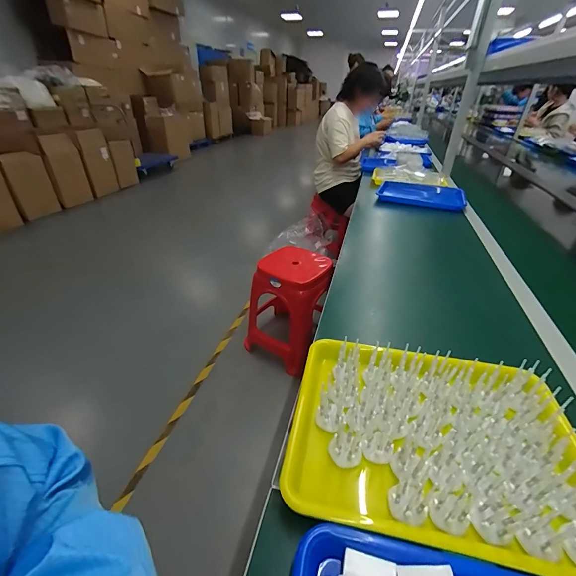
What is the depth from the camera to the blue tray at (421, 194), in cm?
127.3
